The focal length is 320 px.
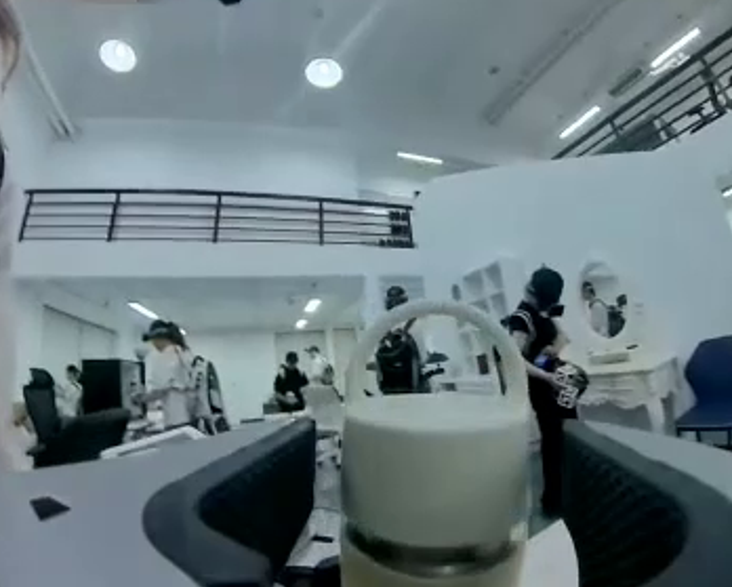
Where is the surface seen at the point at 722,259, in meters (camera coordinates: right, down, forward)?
(2.147, -0.162, 1.184)

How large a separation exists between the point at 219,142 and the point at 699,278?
6173 millimetres

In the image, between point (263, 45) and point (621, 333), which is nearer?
point (621, 333)

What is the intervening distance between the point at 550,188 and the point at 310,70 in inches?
141.87

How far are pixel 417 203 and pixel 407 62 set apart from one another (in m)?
2.54

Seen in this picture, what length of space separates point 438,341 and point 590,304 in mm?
2245

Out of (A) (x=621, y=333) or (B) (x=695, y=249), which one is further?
(A) (x=621, y=333)

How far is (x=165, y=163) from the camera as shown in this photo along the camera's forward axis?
443.9 cm

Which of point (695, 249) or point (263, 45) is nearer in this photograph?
point (695, 249)

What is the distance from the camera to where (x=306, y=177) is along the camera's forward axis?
510.0 centimetres

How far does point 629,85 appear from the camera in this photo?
4166mm

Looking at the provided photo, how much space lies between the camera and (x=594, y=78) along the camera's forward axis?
4597mm

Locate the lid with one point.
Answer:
(434,457)

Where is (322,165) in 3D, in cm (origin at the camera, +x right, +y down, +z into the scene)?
(-79.1, -217.8, 527.0)

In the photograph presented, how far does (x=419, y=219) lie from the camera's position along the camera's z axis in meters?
4.82

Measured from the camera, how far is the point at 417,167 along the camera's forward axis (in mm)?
6905

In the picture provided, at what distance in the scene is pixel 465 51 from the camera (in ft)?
14.29

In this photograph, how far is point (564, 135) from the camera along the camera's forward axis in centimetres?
605.2
